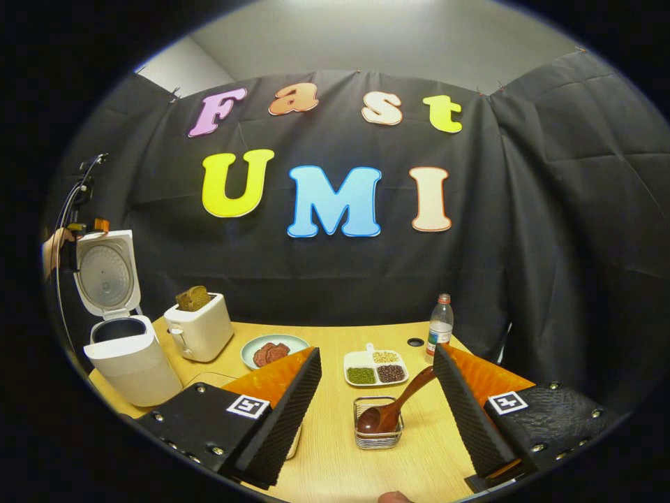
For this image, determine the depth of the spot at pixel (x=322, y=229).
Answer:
~84.2 cm
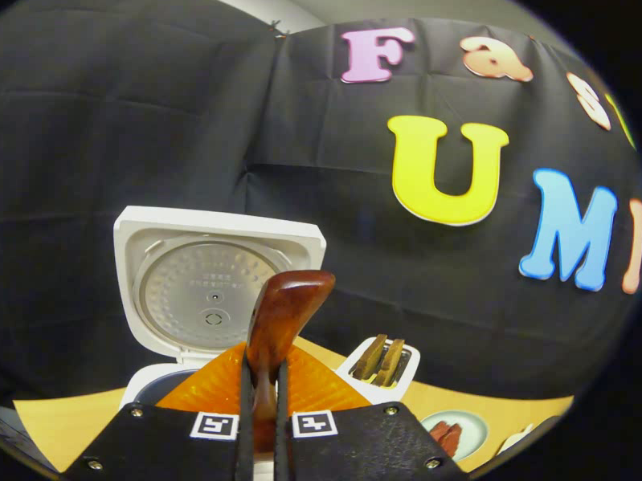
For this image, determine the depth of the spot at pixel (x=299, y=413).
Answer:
~6.9 cm
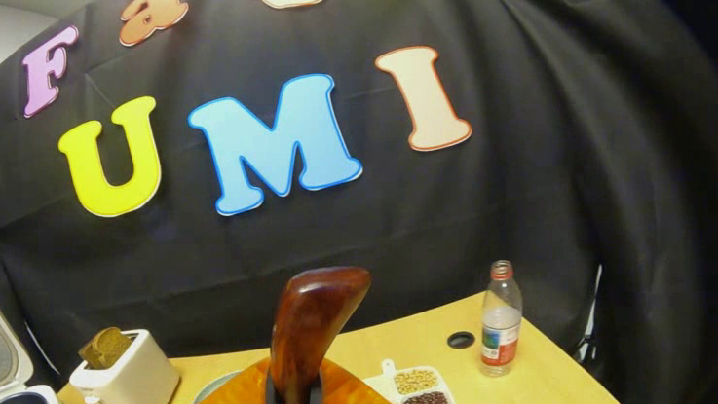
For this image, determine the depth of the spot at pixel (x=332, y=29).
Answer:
~68.9 cm
